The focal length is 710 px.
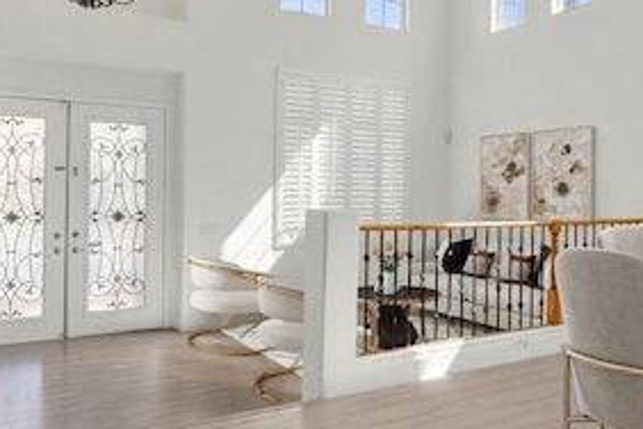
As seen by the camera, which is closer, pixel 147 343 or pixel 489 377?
pixel 489 377

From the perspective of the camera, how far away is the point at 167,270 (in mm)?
7688

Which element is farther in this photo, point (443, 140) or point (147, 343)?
point (443, 140)

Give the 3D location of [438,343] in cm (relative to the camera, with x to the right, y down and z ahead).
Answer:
(82, 88, 482)

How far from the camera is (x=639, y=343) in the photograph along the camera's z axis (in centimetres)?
208

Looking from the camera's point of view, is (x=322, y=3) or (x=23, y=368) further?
(x=322, y=3)

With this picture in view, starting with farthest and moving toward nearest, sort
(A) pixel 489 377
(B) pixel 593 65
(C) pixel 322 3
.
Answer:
1. (C) pixel 322 3
2. (B) pixel 593 65
3. (A) pixel 489 377

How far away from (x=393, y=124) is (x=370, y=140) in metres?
0.39

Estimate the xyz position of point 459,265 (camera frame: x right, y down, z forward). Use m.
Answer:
(1.45, 0.53, 7.26)

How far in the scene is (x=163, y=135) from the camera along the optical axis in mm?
7708

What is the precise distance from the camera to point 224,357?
6436 millimetres

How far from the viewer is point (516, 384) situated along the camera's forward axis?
176 inches

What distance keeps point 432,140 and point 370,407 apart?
17.4 ft

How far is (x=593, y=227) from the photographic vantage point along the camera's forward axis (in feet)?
19.9

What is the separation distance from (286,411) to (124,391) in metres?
1.76

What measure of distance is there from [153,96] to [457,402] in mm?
4837

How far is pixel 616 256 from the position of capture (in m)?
2.06

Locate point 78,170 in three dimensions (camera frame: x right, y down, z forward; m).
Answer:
(-2.18, -0.43, 7.35)

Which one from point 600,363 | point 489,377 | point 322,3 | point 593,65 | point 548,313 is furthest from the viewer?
point 322,3

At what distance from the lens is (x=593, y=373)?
2292mm

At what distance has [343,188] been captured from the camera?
839cm

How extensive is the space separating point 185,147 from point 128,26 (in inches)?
48.9

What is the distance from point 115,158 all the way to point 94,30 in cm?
121
